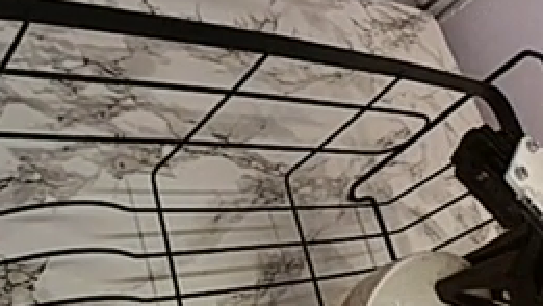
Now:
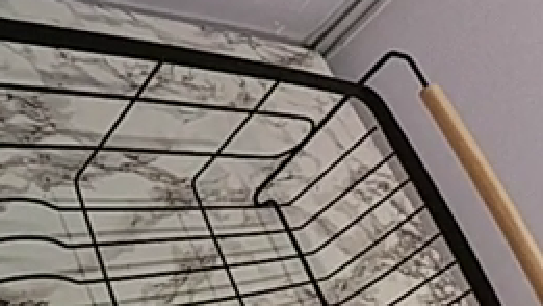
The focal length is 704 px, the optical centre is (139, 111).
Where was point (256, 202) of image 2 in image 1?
[354, 198]
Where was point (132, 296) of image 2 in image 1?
out of view
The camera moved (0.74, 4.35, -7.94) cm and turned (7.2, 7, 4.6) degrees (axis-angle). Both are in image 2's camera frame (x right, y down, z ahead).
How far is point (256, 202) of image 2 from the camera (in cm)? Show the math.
In image 1: (354, 198)
Lens distortion: too large to triangulate
Depth by eye ≈ 64.6 cm
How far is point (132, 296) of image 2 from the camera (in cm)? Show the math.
In image 1: out of view, so can't triangulate
Depth by eye ≈ 49.3 cm
